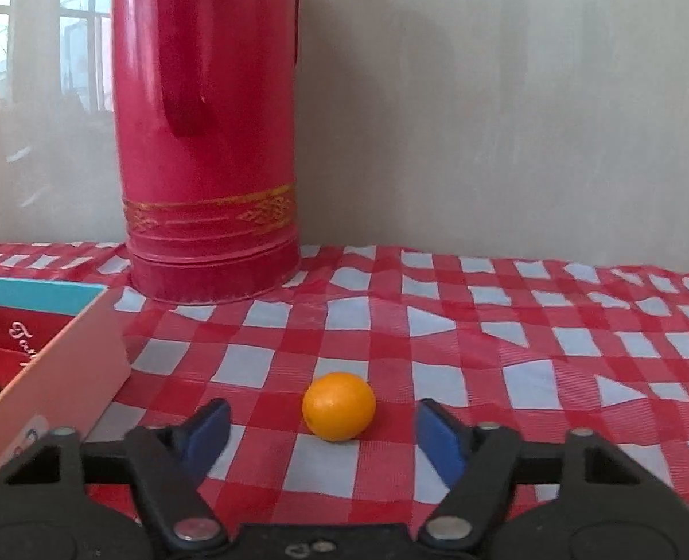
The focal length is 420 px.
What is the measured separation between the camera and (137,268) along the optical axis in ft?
1.015

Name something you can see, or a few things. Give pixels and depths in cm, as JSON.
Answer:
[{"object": "small orange fruit", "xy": [338, 405], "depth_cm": 17.6}, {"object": "tall red thermos", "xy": [206, 106], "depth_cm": 24.8}]

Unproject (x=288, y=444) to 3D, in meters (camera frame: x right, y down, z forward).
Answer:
(-0.025, 0.076, 0.186)

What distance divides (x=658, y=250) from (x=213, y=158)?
0.472 m

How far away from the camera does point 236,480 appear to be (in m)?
0.165

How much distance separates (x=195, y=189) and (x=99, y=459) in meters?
0.229

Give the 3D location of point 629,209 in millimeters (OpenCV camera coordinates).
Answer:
(310, -81, 386)

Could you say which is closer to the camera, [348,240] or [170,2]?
[170,2]

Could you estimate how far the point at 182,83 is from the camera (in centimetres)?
22.6

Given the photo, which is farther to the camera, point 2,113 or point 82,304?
point 2,113

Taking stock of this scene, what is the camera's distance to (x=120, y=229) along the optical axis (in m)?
0.453

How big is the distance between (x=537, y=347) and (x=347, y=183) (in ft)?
0.794

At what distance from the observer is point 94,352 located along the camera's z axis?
7.24 inches

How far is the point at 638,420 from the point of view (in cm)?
18.8

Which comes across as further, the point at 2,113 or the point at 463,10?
the point at 2,113

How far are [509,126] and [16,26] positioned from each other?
607 millimetres

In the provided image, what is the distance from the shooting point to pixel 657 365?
0.777ft

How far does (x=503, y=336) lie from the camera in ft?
0.884
